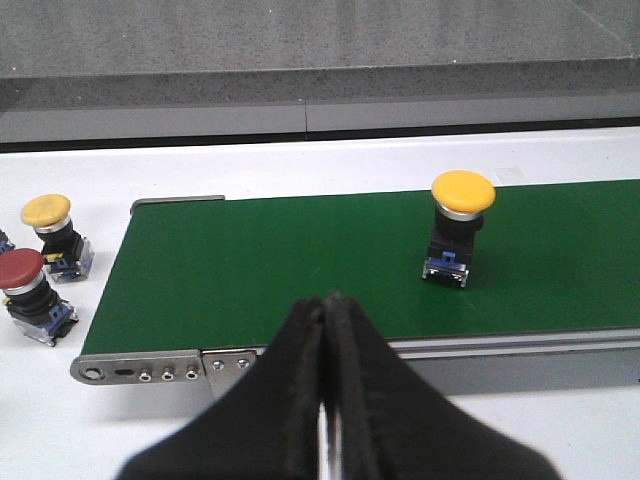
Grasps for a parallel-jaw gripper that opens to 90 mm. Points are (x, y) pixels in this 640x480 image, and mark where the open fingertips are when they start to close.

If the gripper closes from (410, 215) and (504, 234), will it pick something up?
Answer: Yes

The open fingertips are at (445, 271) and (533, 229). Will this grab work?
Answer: No

